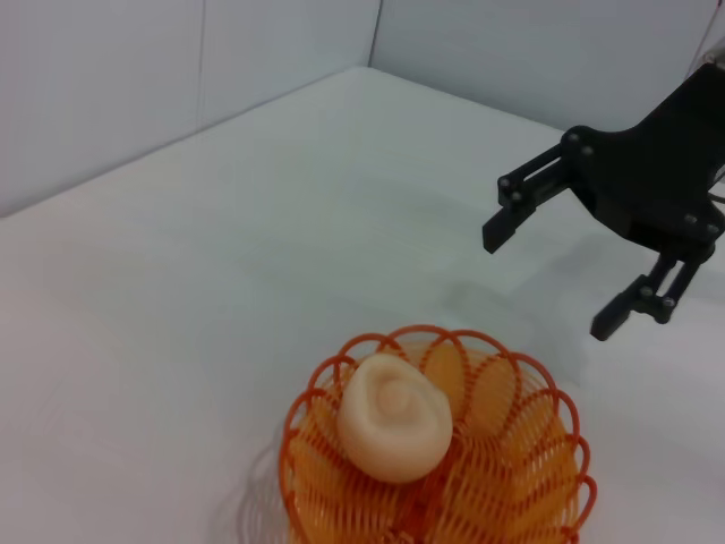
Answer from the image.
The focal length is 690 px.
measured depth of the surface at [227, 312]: 0.435 metres
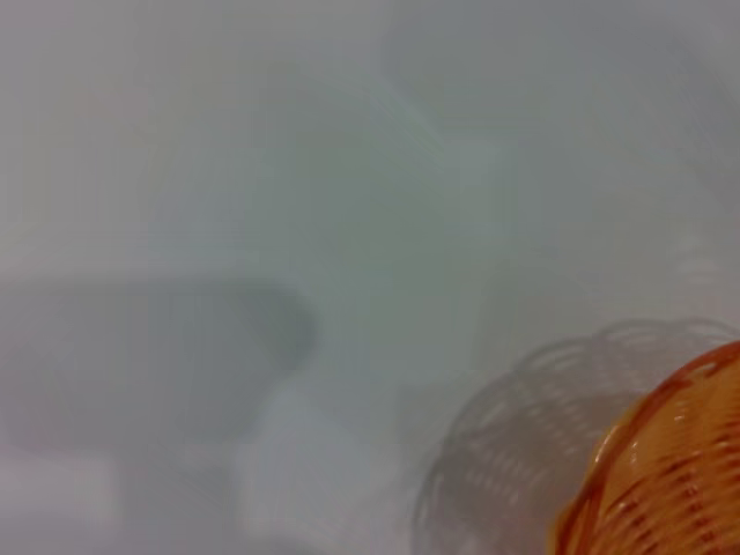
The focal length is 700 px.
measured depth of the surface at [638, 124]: 0.275 metres
